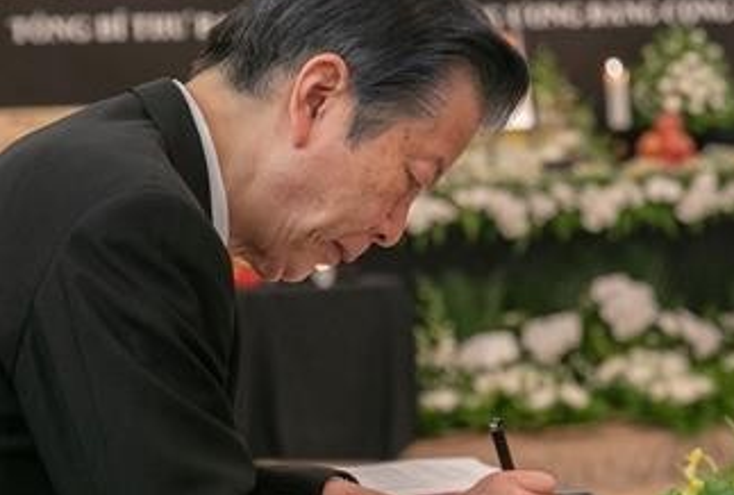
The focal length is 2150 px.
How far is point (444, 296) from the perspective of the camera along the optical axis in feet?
22.3

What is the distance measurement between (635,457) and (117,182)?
16.8ft

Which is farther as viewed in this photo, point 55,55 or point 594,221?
point 55,55

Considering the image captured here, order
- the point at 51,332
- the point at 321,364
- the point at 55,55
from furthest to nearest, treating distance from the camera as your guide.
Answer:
1. the point at 55,55
2. the point at 321,364
3. the point at 51,332

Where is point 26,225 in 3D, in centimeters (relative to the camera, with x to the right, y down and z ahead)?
(-27, -2, 173)

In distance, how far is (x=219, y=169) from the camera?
1.93 metres

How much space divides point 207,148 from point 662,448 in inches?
196

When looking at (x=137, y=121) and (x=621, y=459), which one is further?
(x=621, y=459)

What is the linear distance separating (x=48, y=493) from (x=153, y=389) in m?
0.16

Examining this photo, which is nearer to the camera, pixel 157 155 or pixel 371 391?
pixel 157 155

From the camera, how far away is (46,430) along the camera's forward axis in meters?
1.69

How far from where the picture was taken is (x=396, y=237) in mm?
2014

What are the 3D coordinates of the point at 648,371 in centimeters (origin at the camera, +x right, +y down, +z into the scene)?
(89, 39, 680)

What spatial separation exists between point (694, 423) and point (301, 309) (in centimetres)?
138

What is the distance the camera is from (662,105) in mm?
7915

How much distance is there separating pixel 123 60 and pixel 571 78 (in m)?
1.75

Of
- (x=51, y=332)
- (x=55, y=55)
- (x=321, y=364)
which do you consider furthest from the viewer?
(x=55, y=55)

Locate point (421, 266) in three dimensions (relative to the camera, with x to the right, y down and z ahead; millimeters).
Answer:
(172, 61, 6787)

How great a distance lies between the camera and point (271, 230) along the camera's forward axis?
6.42 feet

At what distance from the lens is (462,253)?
22.4 ft

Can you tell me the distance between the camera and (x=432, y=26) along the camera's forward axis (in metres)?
1.86

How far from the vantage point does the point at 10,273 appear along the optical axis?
172 cm

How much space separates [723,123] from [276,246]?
19.8ft
